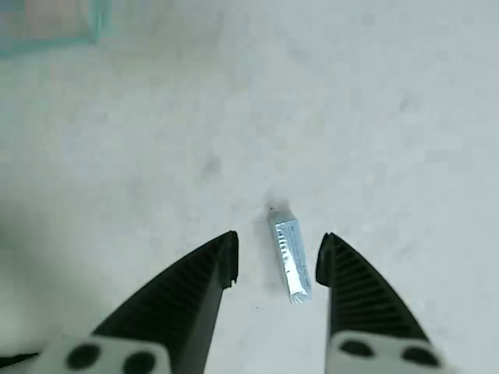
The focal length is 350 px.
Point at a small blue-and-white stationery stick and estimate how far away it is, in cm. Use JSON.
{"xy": [291, 258], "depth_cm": 23.9}
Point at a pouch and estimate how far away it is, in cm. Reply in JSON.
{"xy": [47, 27], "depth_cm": 20.6}
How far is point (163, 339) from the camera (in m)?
0.080
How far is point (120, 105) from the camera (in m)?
0.219
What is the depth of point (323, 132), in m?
0.239
